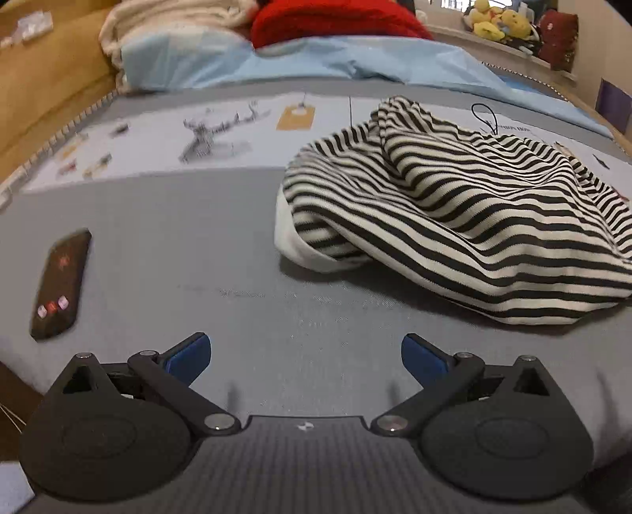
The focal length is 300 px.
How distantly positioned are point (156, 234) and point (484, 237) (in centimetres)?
33.9

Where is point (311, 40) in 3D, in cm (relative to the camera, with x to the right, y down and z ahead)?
(0.7, -63.9, 66.6)

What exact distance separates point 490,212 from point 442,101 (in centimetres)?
51.1

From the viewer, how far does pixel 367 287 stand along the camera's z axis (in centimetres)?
24.8

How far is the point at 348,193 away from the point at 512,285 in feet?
0.523

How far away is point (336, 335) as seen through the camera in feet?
0.724

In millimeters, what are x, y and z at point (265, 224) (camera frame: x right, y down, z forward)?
(-45, -41, 306)

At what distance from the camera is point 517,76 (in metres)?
0.866

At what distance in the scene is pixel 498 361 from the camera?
0.192m

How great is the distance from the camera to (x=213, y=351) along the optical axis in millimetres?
216

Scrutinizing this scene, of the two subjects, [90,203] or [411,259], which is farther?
[90,203]

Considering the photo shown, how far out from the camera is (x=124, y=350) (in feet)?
0.702

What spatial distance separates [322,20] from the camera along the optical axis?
0.621 metres

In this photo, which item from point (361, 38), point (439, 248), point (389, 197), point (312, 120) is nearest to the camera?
point (439, 248)

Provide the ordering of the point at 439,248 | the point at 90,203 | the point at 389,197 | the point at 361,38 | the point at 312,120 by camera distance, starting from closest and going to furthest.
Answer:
the point at 439,248, the point at 389,197, the point at 90,203, the point at 312,120, the point at 361,38

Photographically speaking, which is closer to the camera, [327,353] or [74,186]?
[327,353]

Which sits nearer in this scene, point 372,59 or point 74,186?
point 74,186

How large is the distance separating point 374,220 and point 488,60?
141.7 cm

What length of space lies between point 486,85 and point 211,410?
91.9cm

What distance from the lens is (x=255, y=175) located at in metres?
0.370

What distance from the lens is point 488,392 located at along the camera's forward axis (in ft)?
0.262

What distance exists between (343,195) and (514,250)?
15.1cm

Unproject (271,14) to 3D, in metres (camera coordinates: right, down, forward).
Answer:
(-0.106, -0.719, 0.619)
